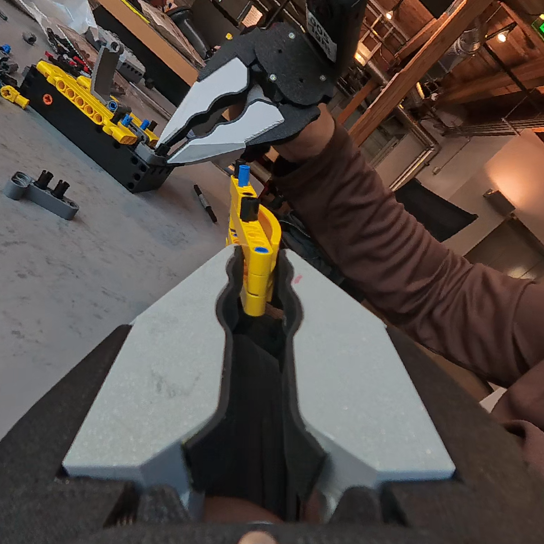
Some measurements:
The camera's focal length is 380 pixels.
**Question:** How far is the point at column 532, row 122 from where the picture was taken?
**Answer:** 477.1cm

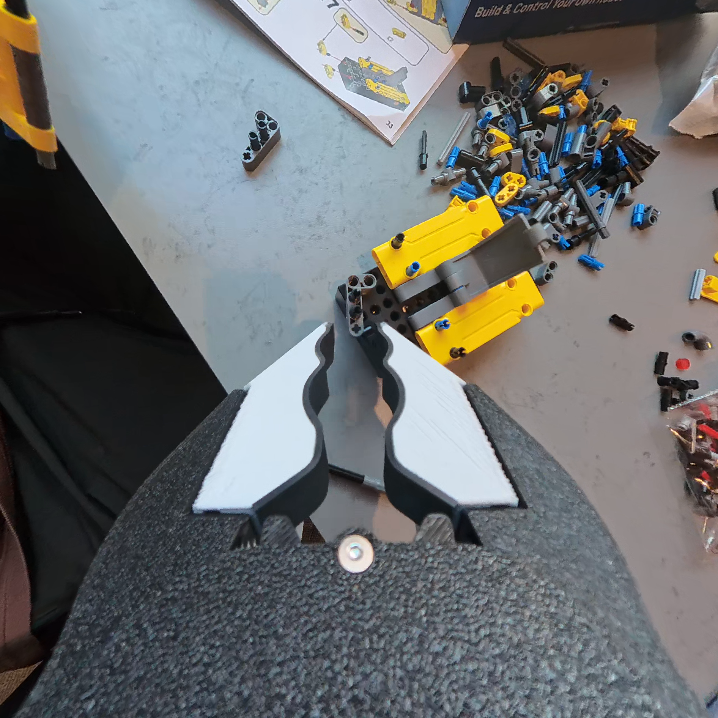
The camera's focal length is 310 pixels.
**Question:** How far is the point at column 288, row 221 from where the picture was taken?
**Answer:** 18.2cm

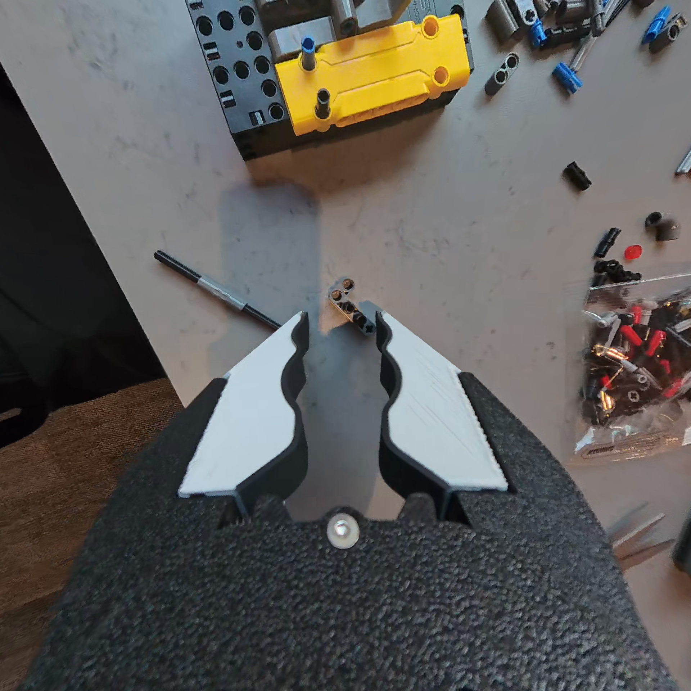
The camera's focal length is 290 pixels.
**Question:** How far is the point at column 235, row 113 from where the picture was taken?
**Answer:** 11.4cm

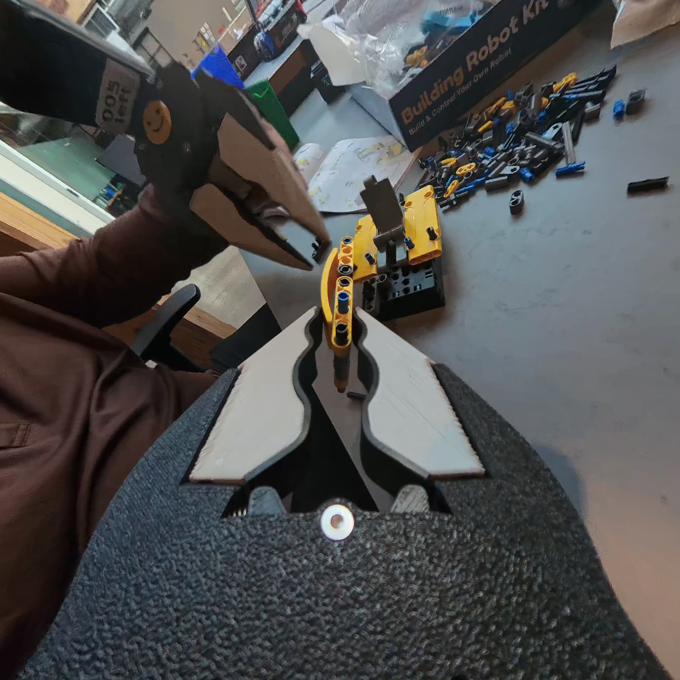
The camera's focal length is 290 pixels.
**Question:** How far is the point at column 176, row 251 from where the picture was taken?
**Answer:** 35.2cm

